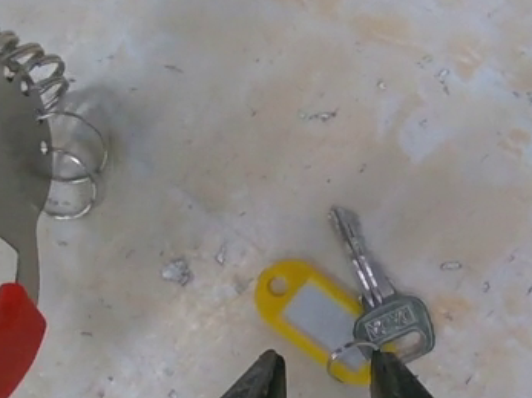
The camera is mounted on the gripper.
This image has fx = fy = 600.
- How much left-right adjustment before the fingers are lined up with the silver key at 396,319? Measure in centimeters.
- Roughly 1.9 centimeters right for the silver key at 396,319.
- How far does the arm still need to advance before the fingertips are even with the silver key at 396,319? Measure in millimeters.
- Around 31 millimeters forward.
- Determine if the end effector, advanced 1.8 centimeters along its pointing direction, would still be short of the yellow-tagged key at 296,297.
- Yes
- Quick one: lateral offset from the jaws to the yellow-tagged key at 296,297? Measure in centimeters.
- Just about 1.2 centimeters left.
